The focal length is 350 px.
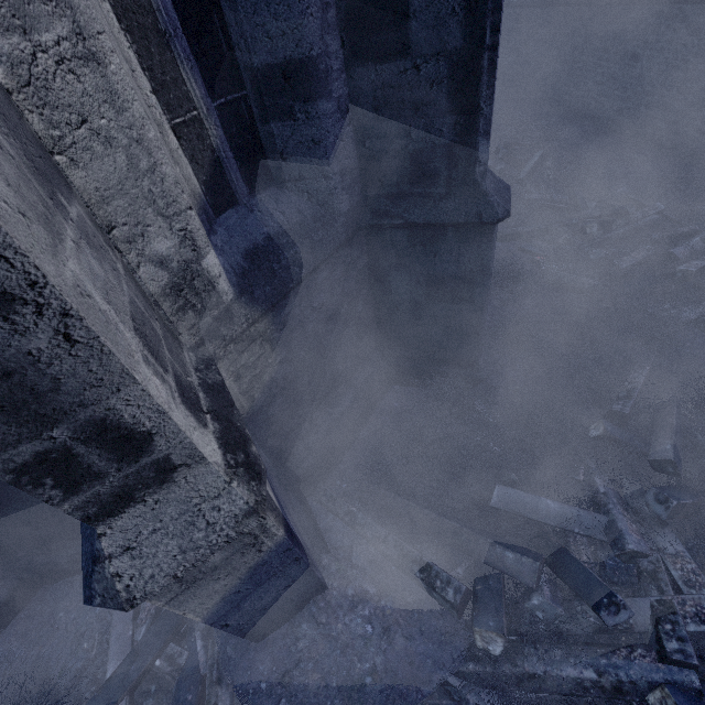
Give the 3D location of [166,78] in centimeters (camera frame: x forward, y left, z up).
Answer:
(214, 113, 166)

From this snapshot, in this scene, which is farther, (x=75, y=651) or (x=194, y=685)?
(x=75, y=651)

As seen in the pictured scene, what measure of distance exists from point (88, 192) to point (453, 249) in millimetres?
2848

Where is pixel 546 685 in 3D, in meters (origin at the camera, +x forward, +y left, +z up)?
(2.46, -1.36, -2.33)

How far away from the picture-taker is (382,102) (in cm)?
282

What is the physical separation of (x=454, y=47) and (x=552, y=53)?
1416 centimetres

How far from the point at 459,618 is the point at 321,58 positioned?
167 inches

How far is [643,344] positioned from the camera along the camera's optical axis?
458 cm

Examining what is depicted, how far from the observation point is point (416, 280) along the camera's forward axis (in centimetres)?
379

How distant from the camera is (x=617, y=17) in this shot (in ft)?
30.9

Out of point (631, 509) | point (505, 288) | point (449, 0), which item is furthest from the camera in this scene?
point (505, 288)

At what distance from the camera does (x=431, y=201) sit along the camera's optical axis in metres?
3.23

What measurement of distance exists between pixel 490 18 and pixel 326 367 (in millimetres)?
3030

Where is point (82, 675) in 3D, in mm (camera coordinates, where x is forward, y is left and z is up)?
(3137, 2406, -2877)

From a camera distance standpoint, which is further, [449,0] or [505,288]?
[505,288]

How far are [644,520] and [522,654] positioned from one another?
1540mm

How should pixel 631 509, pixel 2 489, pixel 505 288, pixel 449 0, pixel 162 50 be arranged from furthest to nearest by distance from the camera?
1. pixel 505 288
2. pixel 631 509
3. pixel 2 489
4. pixel 449 0
5. pixel 162 50

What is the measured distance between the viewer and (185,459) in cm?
146

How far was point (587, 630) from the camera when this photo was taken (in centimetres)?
260

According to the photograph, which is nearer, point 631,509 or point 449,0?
point 449,0

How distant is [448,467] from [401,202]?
2741mm

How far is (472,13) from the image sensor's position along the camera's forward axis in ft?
7.66

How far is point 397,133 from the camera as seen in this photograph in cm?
295
